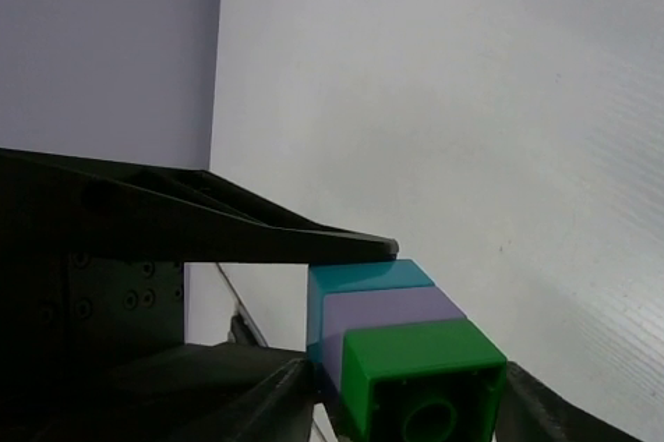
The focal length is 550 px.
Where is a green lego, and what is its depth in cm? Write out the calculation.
Location: (423, 385)
Endpoints: (345, 414), (500, 397)
Apparent size = √((500 - 345)² + (414 - 397)²) = 156 px
Real size ≈ 3.4 cm
Distance = focal length · real size / apparent size = 550 · 3.4 / 156 = 12.0 cm
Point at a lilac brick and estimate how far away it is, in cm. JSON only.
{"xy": [355, 310], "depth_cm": 13.1}
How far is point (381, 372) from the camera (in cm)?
10.8
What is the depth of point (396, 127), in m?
0.359
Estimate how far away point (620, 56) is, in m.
0.224
